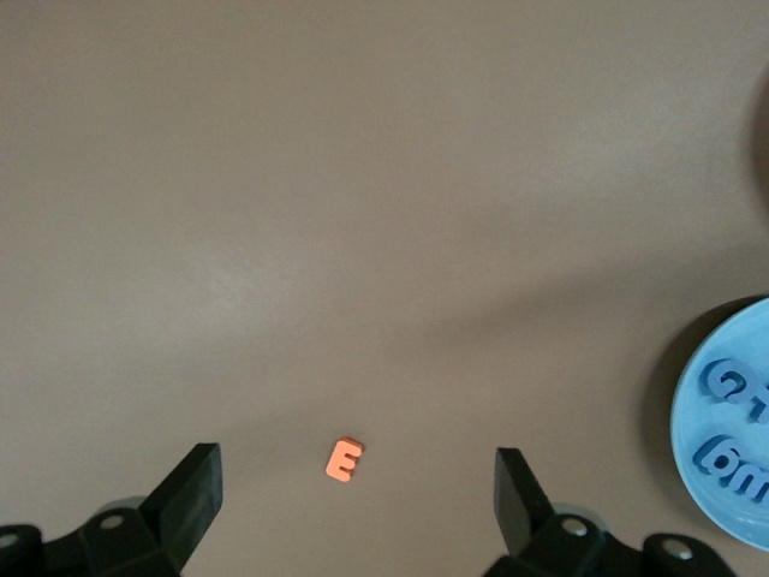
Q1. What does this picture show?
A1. A small orange piece shaped like the letter E lies on a plain beige-grey surface between two black gripper jaws, with a round light blue object with raised lettering partly in view at the right.

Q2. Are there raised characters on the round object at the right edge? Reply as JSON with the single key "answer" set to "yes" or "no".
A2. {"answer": "yes"}

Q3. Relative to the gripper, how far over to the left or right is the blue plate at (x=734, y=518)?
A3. 26.9 cm right

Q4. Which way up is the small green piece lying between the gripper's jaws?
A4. That piece is orange, not green.

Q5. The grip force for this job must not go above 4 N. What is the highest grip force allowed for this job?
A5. The highest grip force allowed is 4 N.

